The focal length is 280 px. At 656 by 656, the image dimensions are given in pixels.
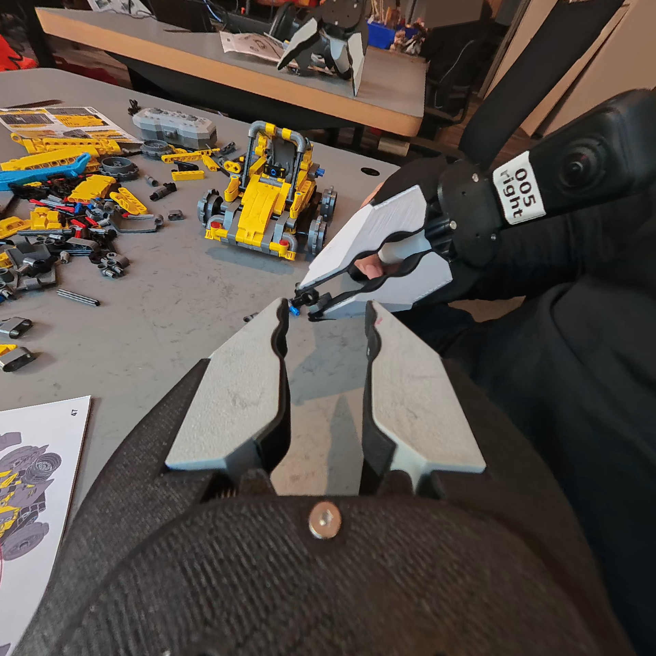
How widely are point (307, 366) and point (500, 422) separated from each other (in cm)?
14.8

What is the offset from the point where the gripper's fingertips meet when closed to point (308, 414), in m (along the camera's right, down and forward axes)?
(-0.013, 0.073, 0.030)

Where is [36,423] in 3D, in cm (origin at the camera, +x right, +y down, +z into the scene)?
(-16.0, 5.2, 15.1)

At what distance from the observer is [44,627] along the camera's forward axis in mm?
41

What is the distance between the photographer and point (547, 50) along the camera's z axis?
0.82 m

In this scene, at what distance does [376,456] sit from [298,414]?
11.5 cm

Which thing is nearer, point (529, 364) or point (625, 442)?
point (625, 442)

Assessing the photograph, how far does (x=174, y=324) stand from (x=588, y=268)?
1.249 ft

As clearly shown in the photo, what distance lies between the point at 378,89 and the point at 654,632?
806 mm

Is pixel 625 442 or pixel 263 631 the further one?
pixel 625 442

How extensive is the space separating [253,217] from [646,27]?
6.24m

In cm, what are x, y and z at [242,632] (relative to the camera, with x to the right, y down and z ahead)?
(-1.2, 4.2, 3.8)

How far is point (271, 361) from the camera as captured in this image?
3.63 inches

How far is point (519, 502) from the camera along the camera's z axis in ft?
0.18

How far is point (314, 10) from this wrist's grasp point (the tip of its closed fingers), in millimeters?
659

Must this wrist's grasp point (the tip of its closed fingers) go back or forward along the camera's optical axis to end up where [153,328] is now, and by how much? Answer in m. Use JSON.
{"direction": "forward", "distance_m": 0.053}

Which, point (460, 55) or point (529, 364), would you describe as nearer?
point (529, 364)

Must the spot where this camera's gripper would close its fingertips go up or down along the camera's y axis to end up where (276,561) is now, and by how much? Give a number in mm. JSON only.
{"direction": "down", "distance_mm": 53}

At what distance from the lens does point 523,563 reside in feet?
0.15

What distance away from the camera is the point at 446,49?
2.04 m

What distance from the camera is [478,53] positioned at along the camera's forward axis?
2037mm

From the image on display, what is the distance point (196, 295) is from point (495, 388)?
0.801ft

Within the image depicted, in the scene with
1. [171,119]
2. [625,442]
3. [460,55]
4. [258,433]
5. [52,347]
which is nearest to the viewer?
[258,433]

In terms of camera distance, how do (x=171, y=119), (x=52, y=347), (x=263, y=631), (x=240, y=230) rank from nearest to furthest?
(x=263, y=631)
(x=52, y=347)
(x=240, y=230)
(x=171, y=119)

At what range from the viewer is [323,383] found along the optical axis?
0.20 meters

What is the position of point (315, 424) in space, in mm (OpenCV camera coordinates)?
(-8, 63, 179)

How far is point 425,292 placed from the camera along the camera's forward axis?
6.87 inches
